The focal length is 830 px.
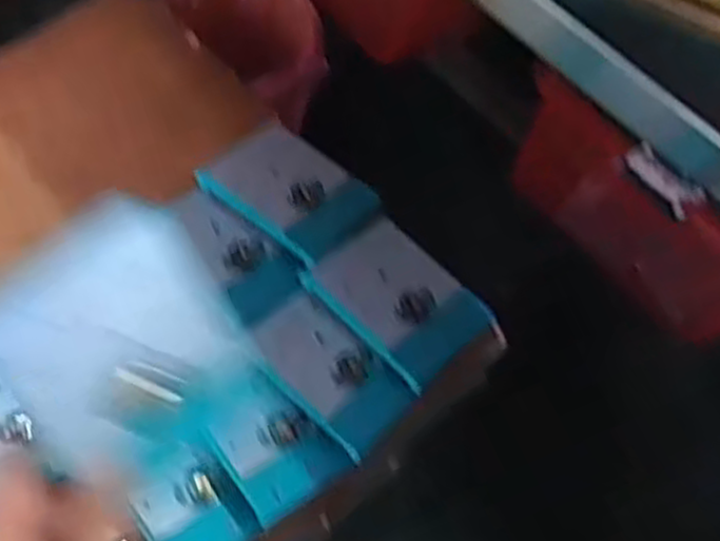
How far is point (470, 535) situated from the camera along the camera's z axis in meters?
1.01

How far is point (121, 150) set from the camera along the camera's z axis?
66.9 cm

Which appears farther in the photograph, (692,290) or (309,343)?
(692,290)

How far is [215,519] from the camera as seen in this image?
51.9 centimetres

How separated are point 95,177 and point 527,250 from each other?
52.0 centimetres

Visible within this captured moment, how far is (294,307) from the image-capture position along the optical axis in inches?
23.06

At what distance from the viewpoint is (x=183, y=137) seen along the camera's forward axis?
2.238ft

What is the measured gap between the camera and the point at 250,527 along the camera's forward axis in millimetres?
521

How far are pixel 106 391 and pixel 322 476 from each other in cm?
23.1

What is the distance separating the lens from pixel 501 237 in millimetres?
987

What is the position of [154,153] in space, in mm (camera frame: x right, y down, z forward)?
(-173, -98, 675)

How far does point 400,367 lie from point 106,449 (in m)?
0.26

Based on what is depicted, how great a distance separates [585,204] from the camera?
0.90 metres

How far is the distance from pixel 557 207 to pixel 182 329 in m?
0.66

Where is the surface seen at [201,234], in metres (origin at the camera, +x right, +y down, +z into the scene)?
(-0.117, -0.026, 0.597)

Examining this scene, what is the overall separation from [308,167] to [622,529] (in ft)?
2.01

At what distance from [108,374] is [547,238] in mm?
704

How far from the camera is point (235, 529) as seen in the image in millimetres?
519

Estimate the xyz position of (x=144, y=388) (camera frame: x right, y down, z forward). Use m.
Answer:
(-0.094, 0.051, 0.351)
